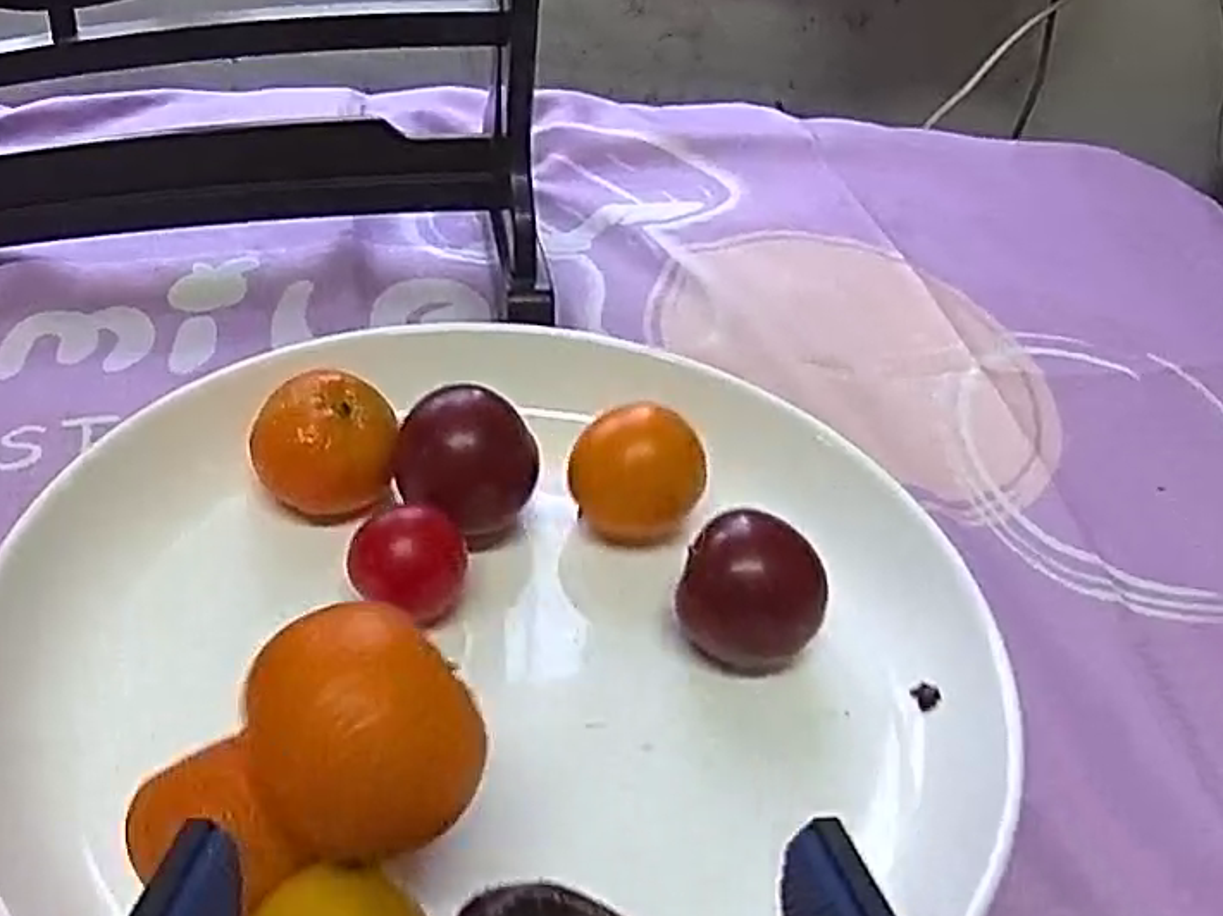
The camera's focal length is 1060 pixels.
In this photo, of the red tomato at (x=414, y=551) and the orange fruit at (x=366, y=737), the one closer to the camera is the orange fruit.
The round white ceramic plate at (x=643, y=777) lies at roughly 24.9 centimeters from the camera.
From the image, the width of the orange fruit at (x=366, y=737) is estimated at 4.1 centimeters.
